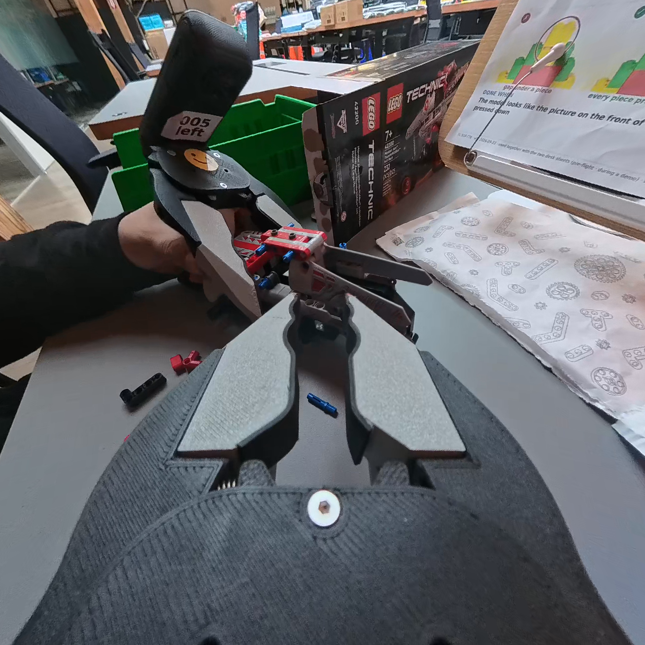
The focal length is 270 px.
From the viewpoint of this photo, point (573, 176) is 218 millimeters away.
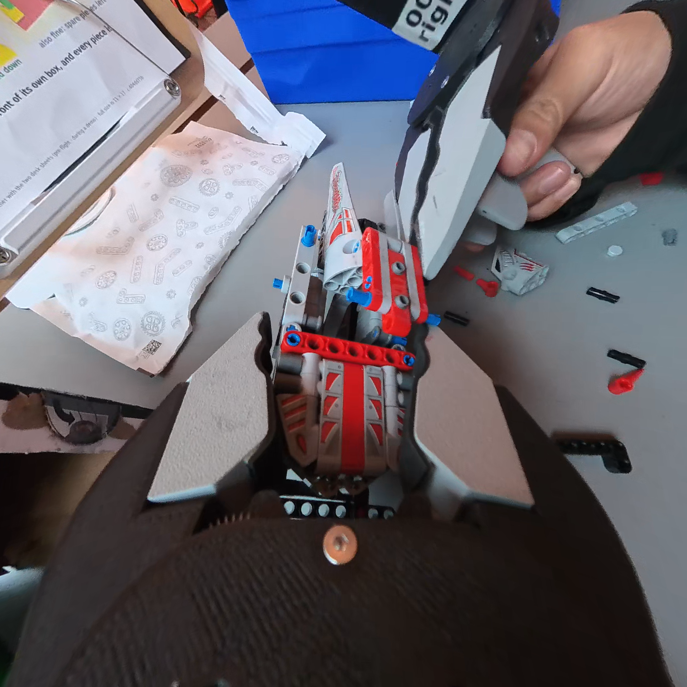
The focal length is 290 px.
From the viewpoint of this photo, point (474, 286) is 204 millimeters away.
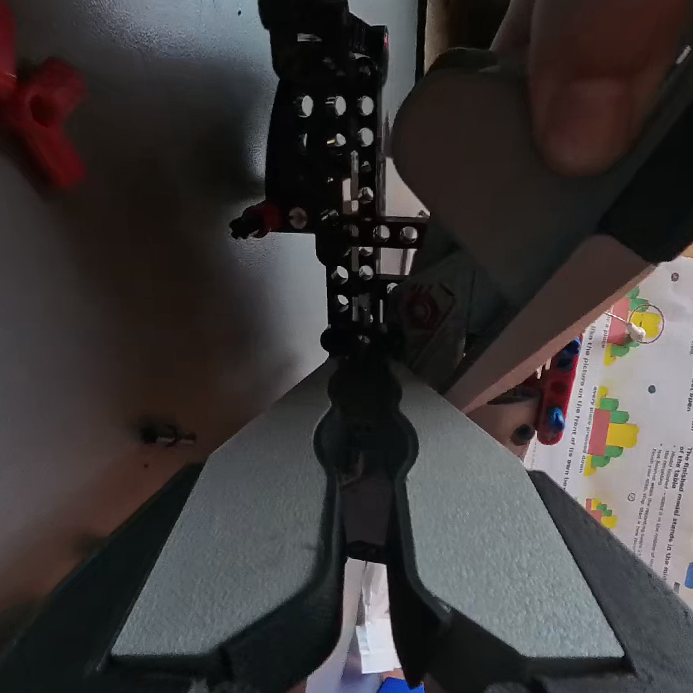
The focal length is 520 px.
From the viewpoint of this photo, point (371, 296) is 143 millimeters away.
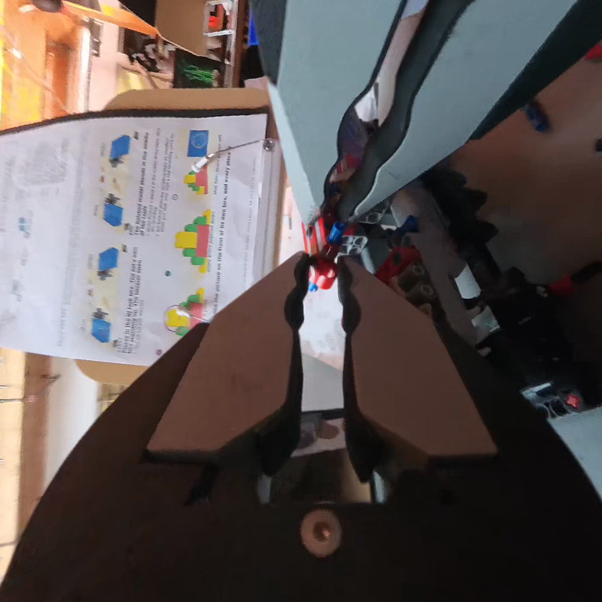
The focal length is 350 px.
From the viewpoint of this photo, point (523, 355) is 121 millimeters away.
